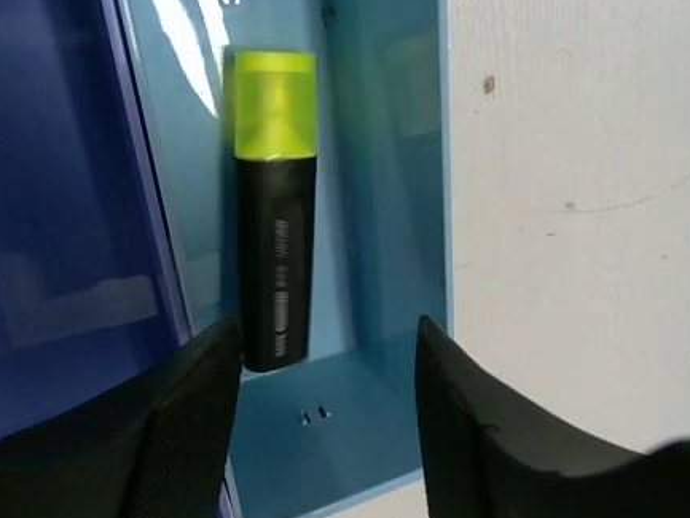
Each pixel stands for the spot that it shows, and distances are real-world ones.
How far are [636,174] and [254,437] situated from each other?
0.684ft

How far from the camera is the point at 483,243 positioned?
0.878 feet

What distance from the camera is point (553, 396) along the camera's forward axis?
321mm

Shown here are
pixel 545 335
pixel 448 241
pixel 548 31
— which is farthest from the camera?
pixel 545 335

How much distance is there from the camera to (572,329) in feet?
1.01

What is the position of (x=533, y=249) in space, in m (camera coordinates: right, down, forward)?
(0.085, -0.004, 0.280)

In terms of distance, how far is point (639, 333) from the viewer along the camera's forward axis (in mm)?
330

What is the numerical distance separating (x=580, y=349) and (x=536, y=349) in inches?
1.19

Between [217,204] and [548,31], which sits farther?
[548,31]

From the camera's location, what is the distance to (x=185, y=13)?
189 millimetres

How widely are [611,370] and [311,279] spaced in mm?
195

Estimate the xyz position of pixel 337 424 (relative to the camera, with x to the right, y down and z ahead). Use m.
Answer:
(-0.003, 0.058, 0.217)

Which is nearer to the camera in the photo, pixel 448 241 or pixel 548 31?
pixel 448 241

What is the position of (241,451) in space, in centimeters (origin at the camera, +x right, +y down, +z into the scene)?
(-3.5, 6.4, 20.9)

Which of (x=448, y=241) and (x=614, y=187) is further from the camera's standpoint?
(x=614, y=187)

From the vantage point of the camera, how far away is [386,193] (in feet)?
0.66

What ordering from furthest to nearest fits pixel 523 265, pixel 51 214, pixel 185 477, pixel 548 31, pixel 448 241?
pixel 523 265 > pixel 548 31 > pixel 51 214 > pixel 448 241 > pixel 185 477

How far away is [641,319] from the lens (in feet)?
1.07

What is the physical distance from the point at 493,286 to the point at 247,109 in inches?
5.56

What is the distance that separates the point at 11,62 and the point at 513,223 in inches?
7.75

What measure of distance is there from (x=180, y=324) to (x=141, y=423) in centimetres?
6.8

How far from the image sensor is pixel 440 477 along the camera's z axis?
101 mm

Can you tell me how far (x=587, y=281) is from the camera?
0.985ft
